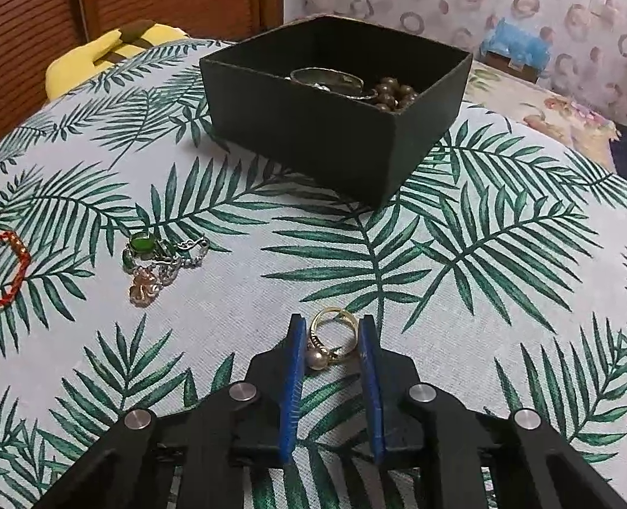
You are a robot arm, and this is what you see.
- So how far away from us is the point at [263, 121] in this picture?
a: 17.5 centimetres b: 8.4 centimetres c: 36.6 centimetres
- a
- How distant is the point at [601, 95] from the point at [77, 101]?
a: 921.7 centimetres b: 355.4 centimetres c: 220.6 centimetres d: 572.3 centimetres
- c
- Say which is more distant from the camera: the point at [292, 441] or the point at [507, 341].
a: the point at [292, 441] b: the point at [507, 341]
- b
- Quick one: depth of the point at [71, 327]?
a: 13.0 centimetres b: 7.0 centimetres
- a
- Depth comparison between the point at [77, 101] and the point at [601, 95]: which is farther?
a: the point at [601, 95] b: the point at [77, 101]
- a
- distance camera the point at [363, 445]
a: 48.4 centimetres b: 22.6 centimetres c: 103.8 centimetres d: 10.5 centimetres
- d
